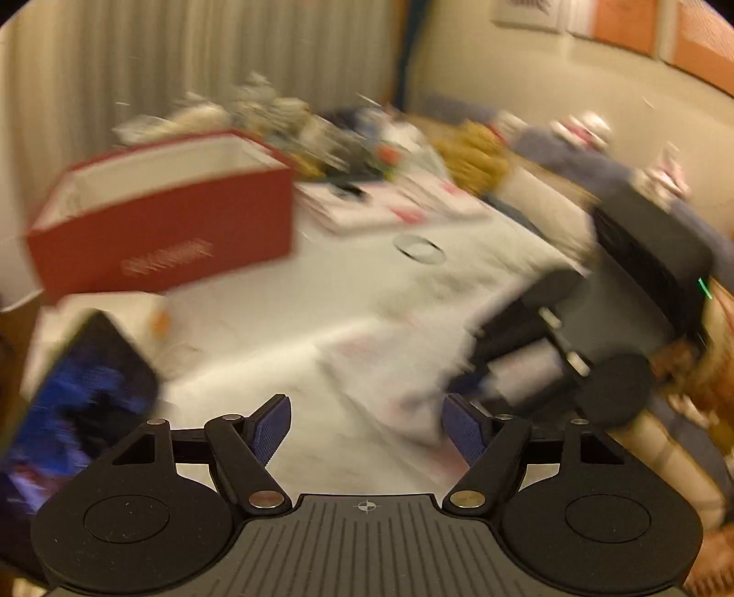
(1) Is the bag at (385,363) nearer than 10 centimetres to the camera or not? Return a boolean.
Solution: false
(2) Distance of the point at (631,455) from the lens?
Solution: 6.4 centimetres
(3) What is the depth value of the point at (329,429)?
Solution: 21.3 centimetres
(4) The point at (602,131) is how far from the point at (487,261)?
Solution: 148.9 centimetres
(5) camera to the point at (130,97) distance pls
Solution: 136.9 centimetres
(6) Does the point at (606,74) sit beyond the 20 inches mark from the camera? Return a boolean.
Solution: true
